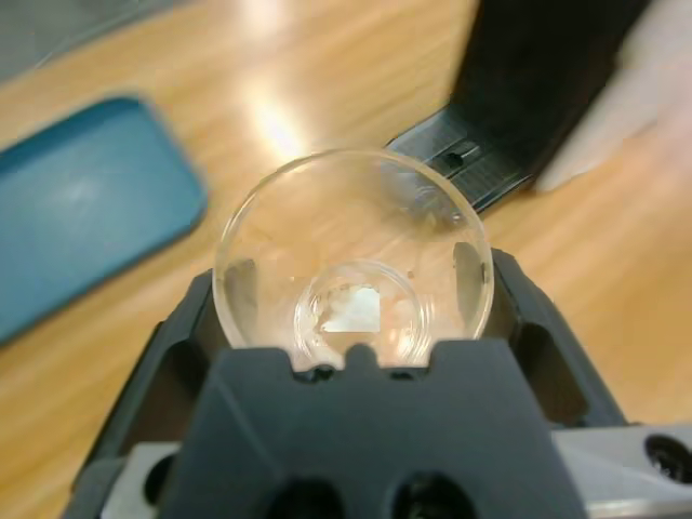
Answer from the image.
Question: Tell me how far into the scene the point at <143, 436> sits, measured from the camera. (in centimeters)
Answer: approximately 7 cm

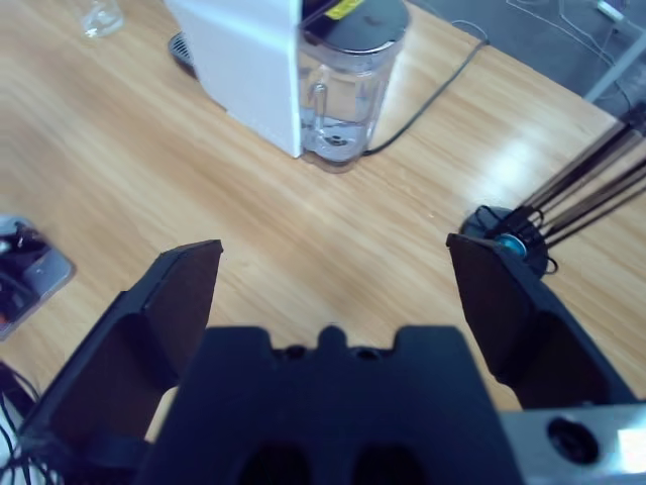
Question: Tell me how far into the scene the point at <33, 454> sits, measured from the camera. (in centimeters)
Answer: approximately 5 cm

